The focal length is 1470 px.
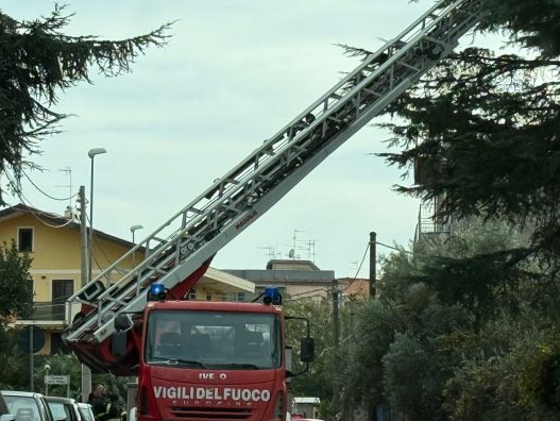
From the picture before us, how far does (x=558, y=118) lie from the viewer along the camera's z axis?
25.4 m

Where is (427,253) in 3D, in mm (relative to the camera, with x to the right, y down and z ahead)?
(4434, 1292, 44164)

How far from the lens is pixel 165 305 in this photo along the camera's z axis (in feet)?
66.2

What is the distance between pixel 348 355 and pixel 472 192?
22913 millimetres

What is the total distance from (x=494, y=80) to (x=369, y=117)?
353cm

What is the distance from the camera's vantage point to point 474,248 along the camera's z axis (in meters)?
41.7

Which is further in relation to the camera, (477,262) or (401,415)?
(401,415)

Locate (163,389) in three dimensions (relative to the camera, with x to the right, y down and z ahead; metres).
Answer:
(-1.55, 2.38, 19.65)

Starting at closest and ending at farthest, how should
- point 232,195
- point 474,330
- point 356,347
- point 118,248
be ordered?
point 232,195 → point 474,330 → point 356,347 → point 118,248

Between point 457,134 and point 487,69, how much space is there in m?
1.43

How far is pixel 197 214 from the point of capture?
936 inches

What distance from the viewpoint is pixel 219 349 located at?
1992cm

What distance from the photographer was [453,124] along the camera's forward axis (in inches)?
1050

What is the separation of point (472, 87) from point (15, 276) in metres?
9.14

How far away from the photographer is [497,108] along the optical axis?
87.1ft

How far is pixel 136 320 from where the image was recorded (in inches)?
858

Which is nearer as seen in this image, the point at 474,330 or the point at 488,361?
the point at 474,330

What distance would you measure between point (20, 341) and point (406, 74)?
9043 mm

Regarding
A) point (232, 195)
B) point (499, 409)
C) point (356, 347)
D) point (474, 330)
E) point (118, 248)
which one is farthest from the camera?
point (118, 248)

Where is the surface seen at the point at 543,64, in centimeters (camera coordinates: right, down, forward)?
(481, -267, 2676)

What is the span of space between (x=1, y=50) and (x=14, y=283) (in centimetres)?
473

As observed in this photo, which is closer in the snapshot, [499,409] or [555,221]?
[555,221]

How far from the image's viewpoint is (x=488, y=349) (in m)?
39.6
